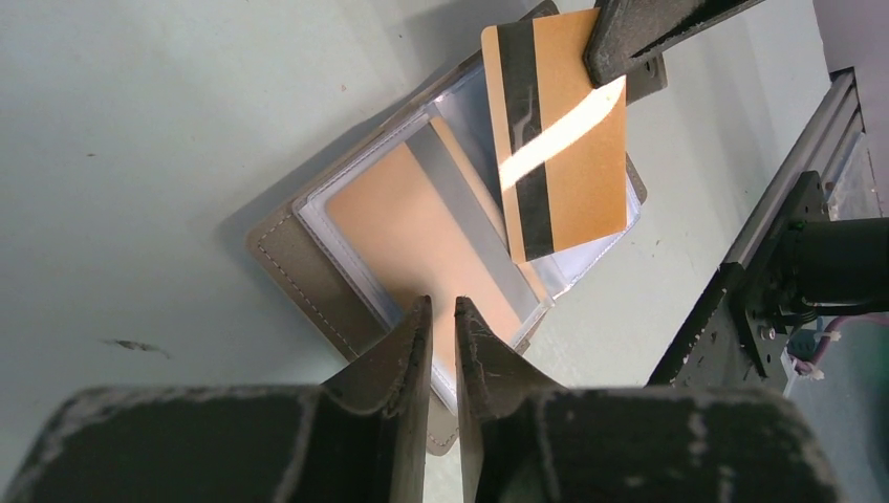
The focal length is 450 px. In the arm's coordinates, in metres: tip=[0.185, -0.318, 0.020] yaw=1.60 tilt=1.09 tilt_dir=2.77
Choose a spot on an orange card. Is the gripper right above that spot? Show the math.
Orange card: at (409, 224)
Spot straight below the gripper: (417, 305)
Error right in the picture ~ -0.010 m
Error up in the picture ~ 0.027 m
Picture right, in the arm's axes = (cos(yaw), sin(yaw)) = (cos(1.60), sin(1.60)) = (-0.029, 1.000)
Picture up, in the arm's axes = (-sin(yaw), cos(yaw)) = (-1.000, -0.029)
Move = error right * picture right + error up * picture up = -0.010 * (-0.029, 1.000) + 0.027 * (-1.000, -0.029) = (-0.027, -0.011) m
New position = tip + move = (0.185, -0.318) + (-0.027, -0.011) = (0.158, -0.329) m
Distance to move = sqrt((-0.027)**2 + (-0.011)**2) = 0.029 m
Lined up (within 0.02 m)? 0.029 >= 0.02, so no
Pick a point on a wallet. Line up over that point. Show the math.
Wallet: at (299, 262)
Spot straight below the gripper: (417, 305)
Error right in the picture ~ -0.046 m
Error up in the picture ~ 0.013 m
Picture right, in the arm's axes = (cos(yaw), sin(yaw)) = (cos(1.60), sin(1.60)) = (-0.029, 1.000)
Picture up, in the arm's axes = (-sin(yaw), cos(yaw)) = (-1.000, -0.029)
Move = error right * picture right + error up * picture up = -0.046 * (-0.029, 1.000) + 0.013 * (-1.000, -0.029) = (-0.012, -0.046) m
New position = tip + move = (0.185, -0.318) + (-0.012, -0.046) = (0.173, -0.364) m
Distance to move = sqrt((-0.012)**2 + (-0.046)**2) = 0.048 m
Lined up already (within 0.02 m)? 0.048 >= 0.02, so no
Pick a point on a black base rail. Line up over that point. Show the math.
Black base rail: at (771, 272)
Spot straight below the gripper: (417, 305)
Error right in the picture ~ 0.291 m
Error up in the picture ~ 0.014 m
Picture right, in the arm's axes = (cos(yaw), sin(yaw)) = (cos(1.60), sin(1.60)) = (-0.029, 1.000)
Picture up, in the arm's axes = (-sin(yaw), cos(yaw)) = (-1.000, -0.029)
Move = error right * picture right + error up * picture up = 0.291 * (-0.029, 1.000) + 0.014 * (-1.000, -0.029) = (-0.022, 0.291) m
New position = tip + move = (0.185, -0.318) + (-0.022, 0.291) = (0.163, -0.027) m
Distance to move = sqrt((-0.022)**2 + 0.291**2) = 0.292 m
Lined up already (within 0.02 m)? 0.292 >= 0.02, so no
